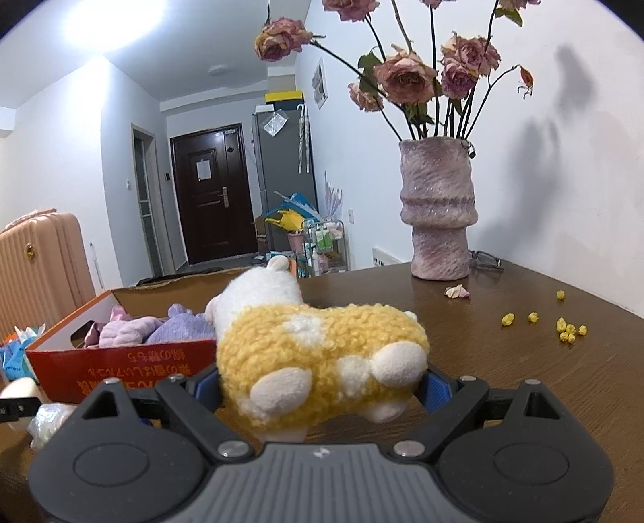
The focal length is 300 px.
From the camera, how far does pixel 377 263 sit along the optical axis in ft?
4.766

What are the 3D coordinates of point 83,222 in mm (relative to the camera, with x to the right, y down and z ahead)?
(-2222, -636, 2074)

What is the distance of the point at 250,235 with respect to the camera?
458.1cm

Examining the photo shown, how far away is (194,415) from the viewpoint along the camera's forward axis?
2.65 inches

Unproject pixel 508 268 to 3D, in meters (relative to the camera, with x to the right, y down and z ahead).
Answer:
(0.363, -0.042, 0.504)

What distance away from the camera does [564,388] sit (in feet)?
0.633

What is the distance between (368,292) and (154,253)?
3669 mm

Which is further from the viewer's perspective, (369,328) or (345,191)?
(345,191)

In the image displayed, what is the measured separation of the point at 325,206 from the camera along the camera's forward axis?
257.1cm

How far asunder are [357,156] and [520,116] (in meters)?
1.169

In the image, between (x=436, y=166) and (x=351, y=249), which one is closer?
(x=436, y=166)

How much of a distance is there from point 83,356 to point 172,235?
14.008 ft

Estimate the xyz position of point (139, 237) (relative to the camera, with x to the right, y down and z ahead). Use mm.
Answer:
(-2040, -584, 2842)

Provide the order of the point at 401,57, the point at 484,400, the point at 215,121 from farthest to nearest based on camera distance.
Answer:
the point at 215,121 > the point at 401,57 > the point at 484,400

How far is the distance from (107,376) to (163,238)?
12.853 ft

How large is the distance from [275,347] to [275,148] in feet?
9.820

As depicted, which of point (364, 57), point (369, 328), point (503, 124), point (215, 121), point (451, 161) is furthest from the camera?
point (215, 121)

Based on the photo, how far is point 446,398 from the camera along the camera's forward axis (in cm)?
9.5

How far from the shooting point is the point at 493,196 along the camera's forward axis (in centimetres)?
57.0

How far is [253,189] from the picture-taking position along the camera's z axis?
435.9 cm

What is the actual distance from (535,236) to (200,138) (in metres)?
4.715

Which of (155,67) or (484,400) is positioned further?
(155,67)

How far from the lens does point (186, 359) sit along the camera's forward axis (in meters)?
0.221
